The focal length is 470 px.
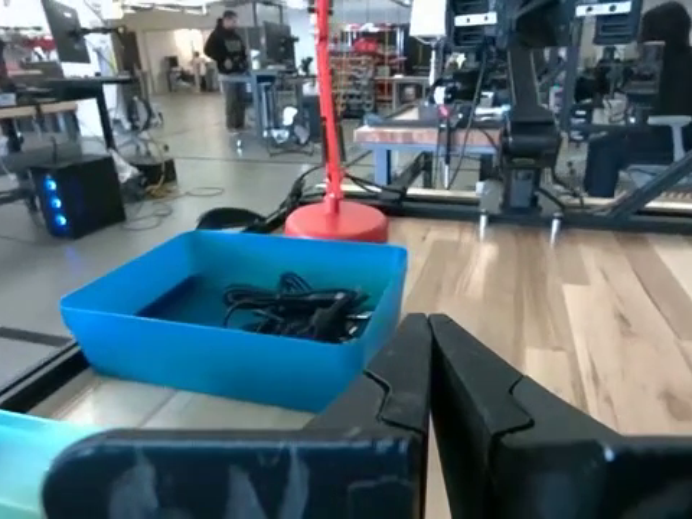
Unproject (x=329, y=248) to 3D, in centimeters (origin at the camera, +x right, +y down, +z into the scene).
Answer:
(-1.6, -1.1, 49.2)

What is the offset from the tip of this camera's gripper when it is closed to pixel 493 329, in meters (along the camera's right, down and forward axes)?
(0.124, 0.048, 0.333)

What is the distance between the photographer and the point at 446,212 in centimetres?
76.4

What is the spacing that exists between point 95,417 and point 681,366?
18.46 inches

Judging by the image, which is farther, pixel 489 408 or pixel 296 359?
pixel 296 359

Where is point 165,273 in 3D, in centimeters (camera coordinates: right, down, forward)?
(-18.8, 1.4, 50.7)

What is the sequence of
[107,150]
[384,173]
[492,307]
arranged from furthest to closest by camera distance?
[107,150], [384,173], [492,307]

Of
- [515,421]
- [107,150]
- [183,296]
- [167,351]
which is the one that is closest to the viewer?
[515,421]

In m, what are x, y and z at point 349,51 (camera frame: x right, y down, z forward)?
(0.052, -2.225, 5.005)

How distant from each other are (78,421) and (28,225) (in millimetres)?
4109

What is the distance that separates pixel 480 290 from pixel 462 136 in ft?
4.433

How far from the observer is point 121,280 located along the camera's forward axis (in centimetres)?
45.1

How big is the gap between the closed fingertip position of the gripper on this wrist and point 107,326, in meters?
0.329

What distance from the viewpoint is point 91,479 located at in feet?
0.120

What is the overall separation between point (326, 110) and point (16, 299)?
271.9 centimetres

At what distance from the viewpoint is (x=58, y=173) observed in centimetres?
337.7

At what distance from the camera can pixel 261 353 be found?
330 mm

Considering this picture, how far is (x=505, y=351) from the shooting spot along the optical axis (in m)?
0.406

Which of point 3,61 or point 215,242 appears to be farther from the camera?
point 3,61

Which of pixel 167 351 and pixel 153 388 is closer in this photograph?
pixel 167 351

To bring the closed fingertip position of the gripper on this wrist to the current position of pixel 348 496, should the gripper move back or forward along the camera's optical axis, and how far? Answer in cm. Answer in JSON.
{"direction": "back", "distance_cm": 7.2}

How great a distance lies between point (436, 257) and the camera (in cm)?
61.4

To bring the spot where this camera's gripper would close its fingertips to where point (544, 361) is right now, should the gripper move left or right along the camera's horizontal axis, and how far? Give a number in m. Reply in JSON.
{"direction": "right", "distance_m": 0.152}

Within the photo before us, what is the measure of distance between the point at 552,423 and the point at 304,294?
15.78 inches

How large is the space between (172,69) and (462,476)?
245.80 inches

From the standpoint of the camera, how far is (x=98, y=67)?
436.3 centimetres

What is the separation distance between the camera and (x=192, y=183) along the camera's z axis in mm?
4882
